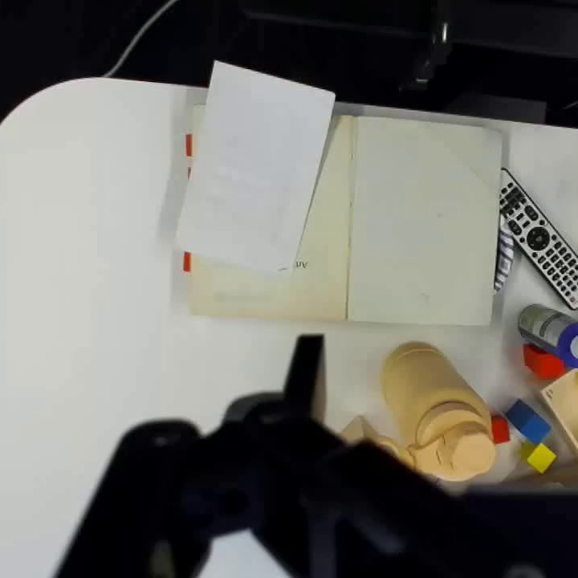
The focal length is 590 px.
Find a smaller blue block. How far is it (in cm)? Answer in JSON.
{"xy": [532, 426], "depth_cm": 72.4}
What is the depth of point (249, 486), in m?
0.11
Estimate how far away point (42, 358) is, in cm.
72.2
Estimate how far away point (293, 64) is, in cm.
142.5
